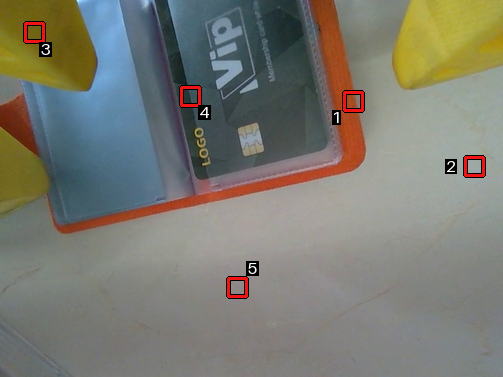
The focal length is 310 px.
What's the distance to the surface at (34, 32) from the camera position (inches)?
3 inches

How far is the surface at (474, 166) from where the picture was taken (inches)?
5 inches

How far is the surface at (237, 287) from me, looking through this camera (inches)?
6 inches

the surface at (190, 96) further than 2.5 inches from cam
Yes

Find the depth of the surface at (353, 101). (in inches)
4 inches

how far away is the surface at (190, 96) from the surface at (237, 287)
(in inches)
3 inches

